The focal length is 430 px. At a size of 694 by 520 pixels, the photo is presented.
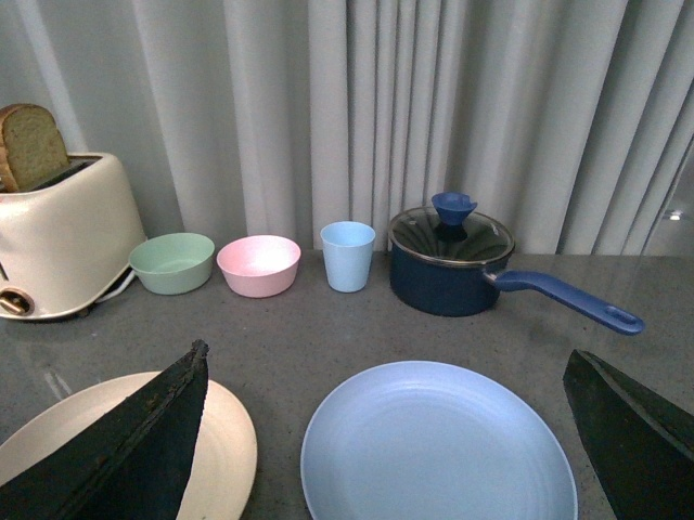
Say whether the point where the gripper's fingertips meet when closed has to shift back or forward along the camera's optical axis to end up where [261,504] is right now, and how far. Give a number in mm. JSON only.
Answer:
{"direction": "forward", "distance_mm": 252}

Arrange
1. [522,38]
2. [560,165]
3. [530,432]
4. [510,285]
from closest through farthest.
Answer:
1. [530,432]
2. [510,285]
3. [522,38]
4. [560,165]

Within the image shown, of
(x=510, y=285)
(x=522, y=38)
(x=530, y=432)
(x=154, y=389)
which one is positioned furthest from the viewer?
(x=522, y=38)

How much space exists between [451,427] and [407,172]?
38.9 cm

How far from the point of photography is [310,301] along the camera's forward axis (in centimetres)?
60.1

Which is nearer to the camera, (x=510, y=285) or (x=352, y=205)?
(x=510, y=285)

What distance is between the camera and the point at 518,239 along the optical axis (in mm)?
752

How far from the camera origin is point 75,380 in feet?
1.536

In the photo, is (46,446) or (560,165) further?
(560,165)

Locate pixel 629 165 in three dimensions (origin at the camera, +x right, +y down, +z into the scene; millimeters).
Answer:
(438, -156, 664)

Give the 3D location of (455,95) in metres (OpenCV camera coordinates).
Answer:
(0.154, -0.240, 0.609)

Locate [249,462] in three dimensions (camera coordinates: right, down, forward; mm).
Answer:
(-81, 163, 356)

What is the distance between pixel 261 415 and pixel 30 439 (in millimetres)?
197

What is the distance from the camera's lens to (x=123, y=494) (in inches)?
2.69

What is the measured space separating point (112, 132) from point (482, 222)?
571 millimetres

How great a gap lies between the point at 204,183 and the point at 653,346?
2.199 ft

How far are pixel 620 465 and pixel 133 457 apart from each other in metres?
0.089

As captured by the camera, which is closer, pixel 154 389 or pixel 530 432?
pixel 154 389

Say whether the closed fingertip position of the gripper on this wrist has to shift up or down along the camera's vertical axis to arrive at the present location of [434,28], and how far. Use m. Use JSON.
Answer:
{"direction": "up", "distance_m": 0.325}

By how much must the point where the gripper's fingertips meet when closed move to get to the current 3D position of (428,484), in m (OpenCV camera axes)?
(0.061, 0.163, 0.263)

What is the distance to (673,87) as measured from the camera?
0.592m

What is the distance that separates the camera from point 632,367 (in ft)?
1.631

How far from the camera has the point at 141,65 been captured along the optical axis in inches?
23.18

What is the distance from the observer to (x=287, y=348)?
518 millimetres

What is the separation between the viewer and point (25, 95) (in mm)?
622

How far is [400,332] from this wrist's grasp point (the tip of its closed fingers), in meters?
0.456

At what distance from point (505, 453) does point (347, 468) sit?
0.473 feet
